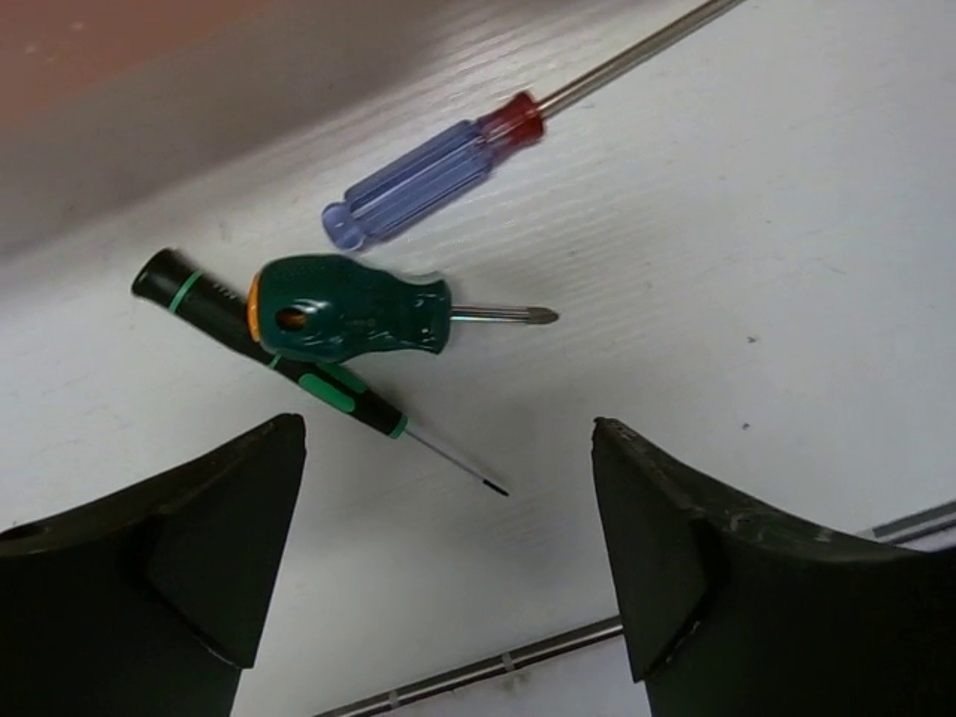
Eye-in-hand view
Prompt: Along the approach direction, how far must the gripper still advance to reach the thin green-and-black screwdriver seen at <332, 390>? Use a full sentence.
Response: In the gripper's forward direction, the gap from the tips to the thin green-and-black screwdriver seen at <332, 390> measures 3.6 centimeters.

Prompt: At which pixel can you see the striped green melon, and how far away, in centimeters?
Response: I can't tell, because I don't see any striped green melon.

Prompt: How much do the fingers need to go left or right to get in line with the stubby green screwdriver seen at <351, 309>? Use a full sentence.
Response: The side-to-side move that centers the gripper on the stubby green screwdriver seen at <351, 309> is 2.9 centimeters left.

